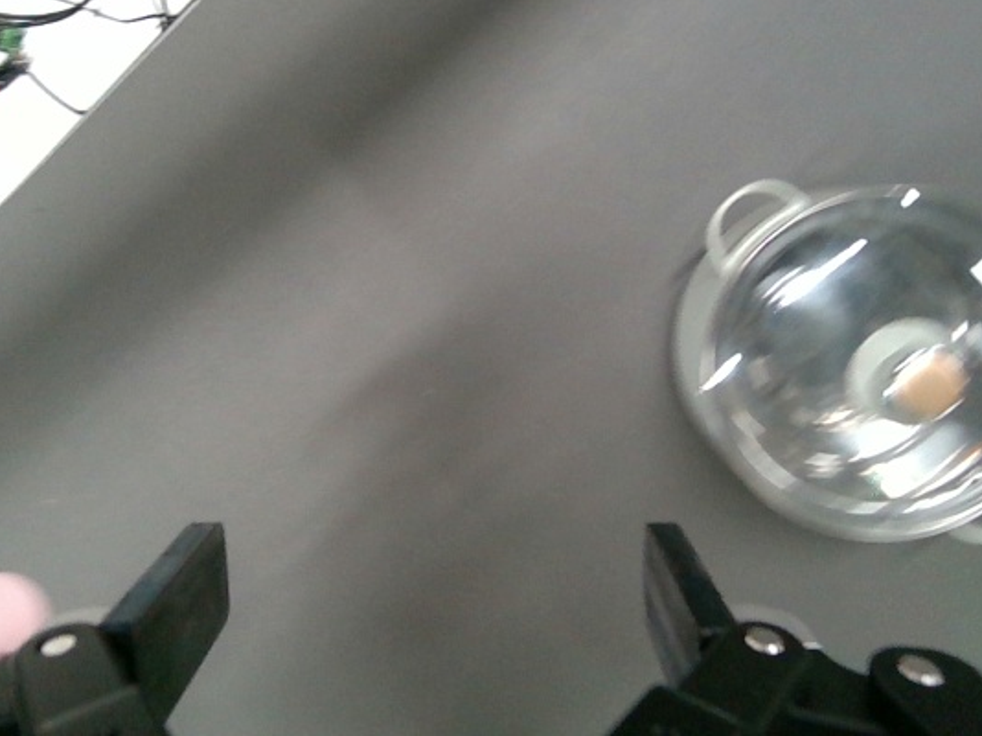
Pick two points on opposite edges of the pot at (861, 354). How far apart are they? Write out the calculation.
True size ≈ 24.0 cm
Opposite edges: (856, 538), (871, 188)
Size in the image = √((871 - 856)² + (538 - 188)²) = 350 px
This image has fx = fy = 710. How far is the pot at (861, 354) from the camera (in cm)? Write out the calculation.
Distance = focal length × true size / size in the image = 710 × 24.0 / 350 = 48.7 cm
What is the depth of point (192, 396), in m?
0.677
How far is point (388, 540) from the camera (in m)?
0.666
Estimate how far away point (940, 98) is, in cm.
57.9
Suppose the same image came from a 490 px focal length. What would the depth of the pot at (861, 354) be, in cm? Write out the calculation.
Distance = focal length × true size / size in the image = 490 × 24.0 / 350 = 33.6 cm
